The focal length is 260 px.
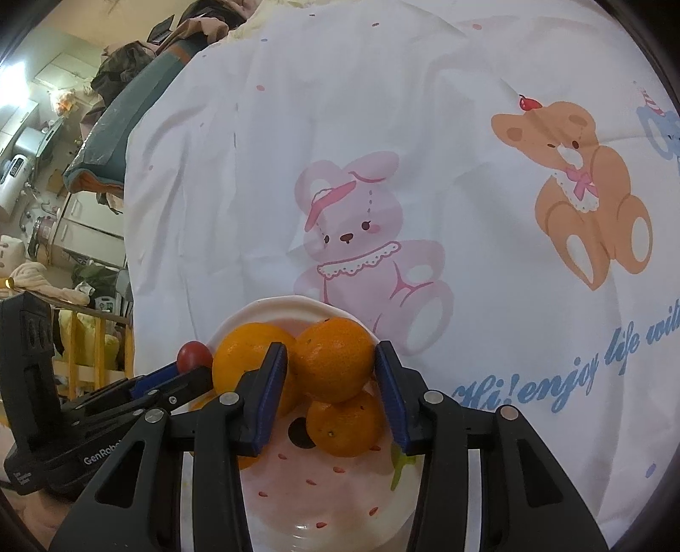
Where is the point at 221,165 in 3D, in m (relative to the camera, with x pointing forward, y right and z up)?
(0.268, -0.128, 0.138)

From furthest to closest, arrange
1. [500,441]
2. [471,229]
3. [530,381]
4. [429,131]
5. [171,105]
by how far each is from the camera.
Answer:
[171,105] > [429,131] > [471,229] > [530,381] > [500,441]

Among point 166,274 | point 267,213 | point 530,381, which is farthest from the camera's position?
point 166,274

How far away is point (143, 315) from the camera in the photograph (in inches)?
10.06

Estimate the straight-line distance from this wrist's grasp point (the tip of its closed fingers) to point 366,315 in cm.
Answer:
3.8

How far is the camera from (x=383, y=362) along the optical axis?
0.102m

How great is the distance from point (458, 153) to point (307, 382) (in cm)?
15.9

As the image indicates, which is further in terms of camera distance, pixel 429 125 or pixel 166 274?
pixel 166 274

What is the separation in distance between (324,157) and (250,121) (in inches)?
3.92

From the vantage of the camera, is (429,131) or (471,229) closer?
(471,229)

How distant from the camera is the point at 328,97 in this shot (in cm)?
21.4

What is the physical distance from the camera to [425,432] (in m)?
0.065

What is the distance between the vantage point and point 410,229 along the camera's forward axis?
0.491 ft

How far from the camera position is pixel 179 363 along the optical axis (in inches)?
6.38

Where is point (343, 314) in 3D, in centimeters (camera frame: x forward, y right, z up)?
(14.8, 0.8, -1.8)

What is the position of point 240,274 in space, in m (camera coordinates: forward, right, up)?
(0.213, -0.076, 0.007)

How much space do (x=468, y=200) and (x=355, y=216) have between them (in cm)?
7.5

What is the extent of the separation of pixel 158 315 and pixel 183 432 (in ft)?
0.814

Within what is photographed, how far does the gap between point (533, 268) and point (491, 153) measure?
0.248ft

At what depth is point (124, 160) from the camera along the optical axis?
30.0 centimetres

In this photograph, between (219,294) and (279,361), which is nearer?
(279,361)

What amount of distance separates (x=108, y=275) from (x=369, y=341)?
2380mm

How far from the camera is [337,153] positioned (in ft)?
0.633

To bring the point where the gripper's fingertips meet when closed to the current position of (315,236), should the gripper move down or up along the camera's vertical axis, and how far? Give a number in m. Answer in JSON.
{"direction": "up", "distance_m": 0.070}

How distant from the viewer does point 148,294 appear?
0.265m

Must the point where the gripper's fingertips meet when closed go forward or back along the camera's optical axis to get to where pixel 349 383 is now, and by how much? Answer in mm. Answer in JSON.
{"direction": "back", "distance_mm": 19}

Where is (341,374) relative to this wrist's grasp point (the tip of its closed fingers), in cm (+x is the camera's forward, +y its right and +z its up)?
(-2.0, 0.4, -0.3)
